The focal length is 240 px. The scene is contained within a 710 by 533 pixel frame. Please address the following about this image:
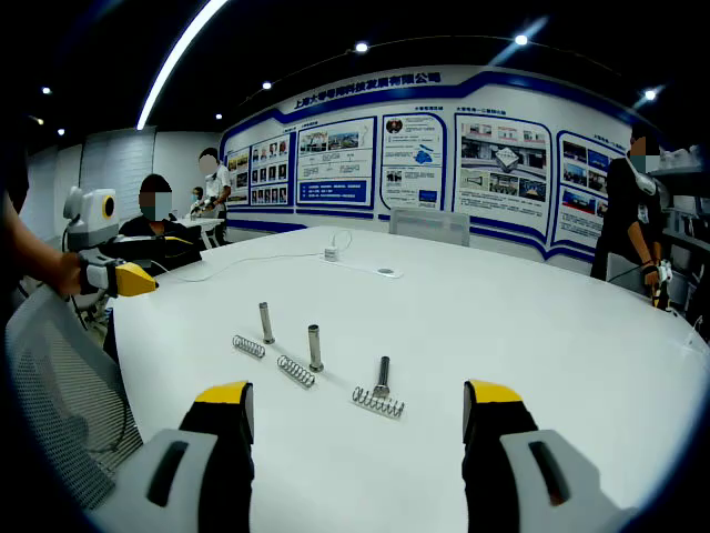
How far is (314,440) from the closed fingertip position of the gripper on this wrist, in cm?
9.9

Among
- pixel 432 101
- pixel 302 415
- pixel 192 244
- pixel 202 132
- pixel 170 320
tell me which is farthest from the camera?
pixel 202 132

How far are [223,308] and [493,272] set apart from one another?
72.3cm

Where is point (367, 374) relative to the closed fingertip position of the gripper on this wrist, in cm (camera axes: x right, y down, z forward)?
(0.6, 5.2, 12.4)

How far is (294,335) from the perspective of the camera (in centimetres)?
31.7

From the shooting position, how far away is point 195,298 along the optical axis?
1.316 feet

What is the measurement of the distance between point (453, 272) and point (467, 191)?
5.489ft

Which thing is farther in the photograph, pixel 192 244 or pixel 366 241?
pixel 366 241

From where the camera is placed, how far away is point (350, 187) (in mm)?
2541

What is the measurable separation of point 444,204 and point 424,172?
37.3 cm

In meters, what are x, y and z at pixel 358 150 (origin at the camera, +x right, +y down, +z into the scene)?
(-0.003, -1.385, 2.344)

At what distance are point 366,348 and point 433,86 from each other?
2.56 m

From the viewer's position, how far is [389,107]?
2005 mm

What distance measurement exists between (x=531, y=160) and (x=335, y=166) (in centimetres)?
213.4

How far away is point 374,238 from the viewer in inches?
42.44

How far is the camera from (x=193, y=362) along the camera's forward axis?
0.754 ft

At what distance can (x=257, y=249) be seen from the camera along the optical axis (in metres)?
0.80

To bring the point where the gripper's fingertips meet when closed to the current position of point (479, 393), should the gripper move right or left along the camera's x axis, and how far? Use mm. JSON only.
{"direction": "right", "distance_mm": 68}

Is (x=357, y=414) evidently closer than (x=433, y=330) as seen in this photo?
Yes

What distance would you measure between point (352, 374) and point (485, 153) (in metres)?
2.23

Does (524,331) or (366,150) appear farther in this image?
(366,150)

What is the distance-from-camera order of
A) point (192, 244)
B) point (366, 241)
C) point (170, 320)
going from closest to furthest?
point (170, 320) → point (192, 244) → point (366, 241)

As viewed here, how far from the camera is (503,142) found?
1574 millimetres

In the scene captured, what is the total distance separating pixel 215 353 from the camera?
0.838ft

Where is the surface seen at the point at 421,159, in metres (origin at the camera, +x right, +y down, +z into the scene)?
(0.608, -1.136, 2.044)

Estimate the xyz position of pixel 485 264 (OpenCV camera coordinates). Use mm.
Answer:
(440, -35, 732)

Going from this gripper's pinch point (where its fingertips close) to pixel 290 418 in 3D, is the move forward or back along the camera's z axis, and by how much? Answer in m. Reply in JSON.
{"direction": "forward", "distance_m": 0.058}
